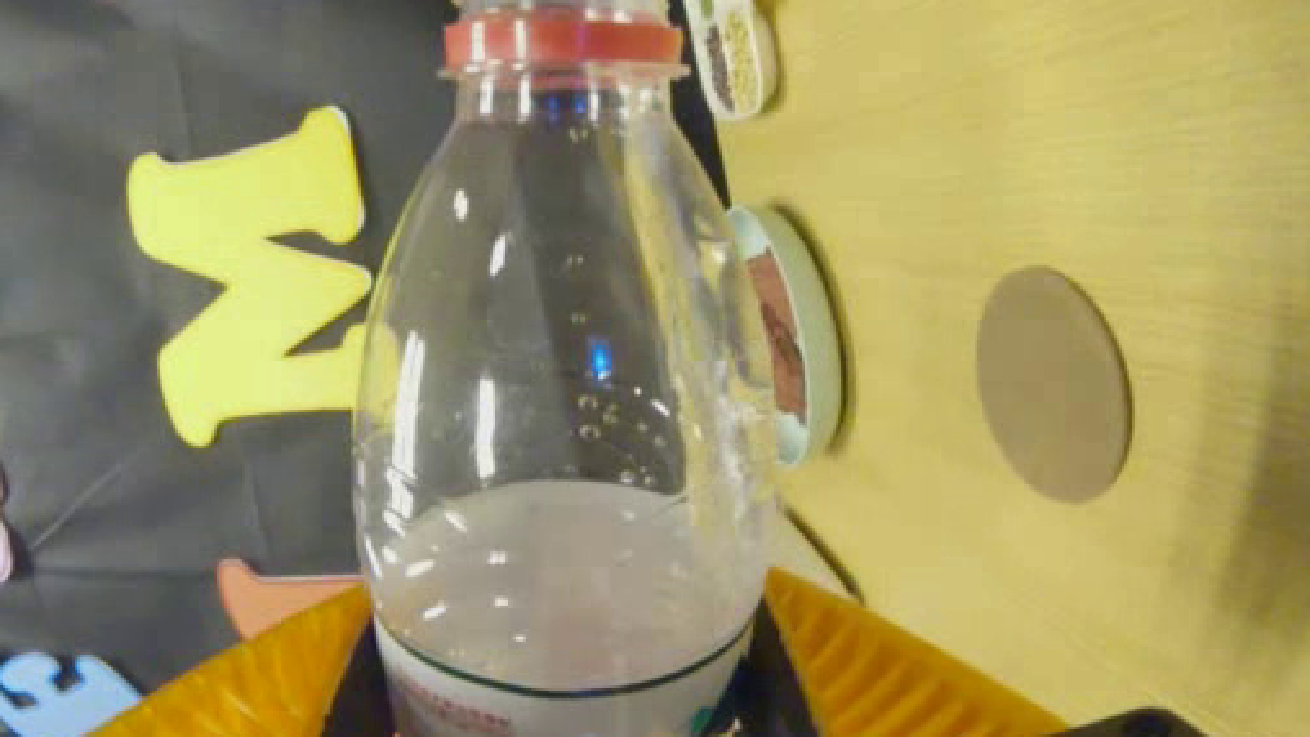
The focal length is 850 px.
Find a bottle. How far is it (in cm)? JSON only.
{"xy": [568, 465], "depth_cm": 9.9}
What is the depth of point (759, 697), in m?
0.106
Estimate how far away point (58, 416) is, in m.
0.888
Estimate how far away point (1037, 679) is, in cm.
33.3
